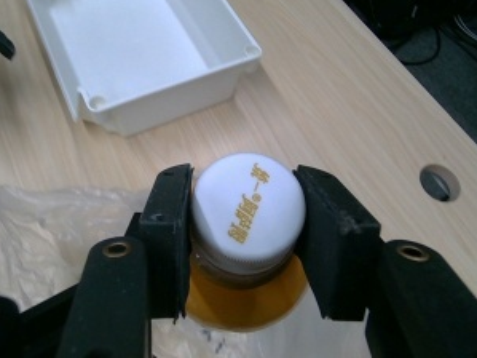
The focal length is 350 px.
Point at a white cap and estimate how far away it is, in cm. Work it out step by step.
Position in the image: (248, 195)
Opposite edges: (248, 154), (248, 274)
Span in pixels = 274 - 154 = 120 px
Physical span ~ 3.0 cm
Depth = focal length * physical span / span in pixels = 350 * 3.0 / 120 = 8.8 cm
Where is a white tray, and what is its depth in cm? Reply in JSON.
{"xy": [150, 45], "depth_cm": 47.5}
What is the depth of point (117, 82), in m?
0.443
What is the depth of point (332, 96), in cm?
46.0
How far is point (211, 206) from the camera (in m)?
0.085
